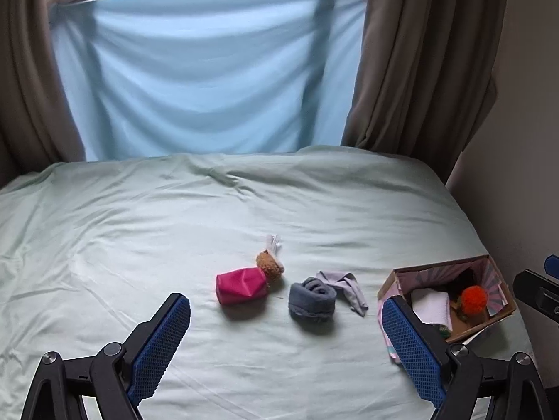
If a strip of tape covers one side edge of the picture far enough to hide the pink pouch at pixel [241, 285] but not the orange pom-pom at pixel [472, 298], which edge is it on: left or right?

left

To shrink the gap between the orange pom-pom at pixel [472, 298] and the pink pouch at pixel [241, 285], which way in the picture should the orange pom-pom at pixel [472, 298] be slid, left or right?

left

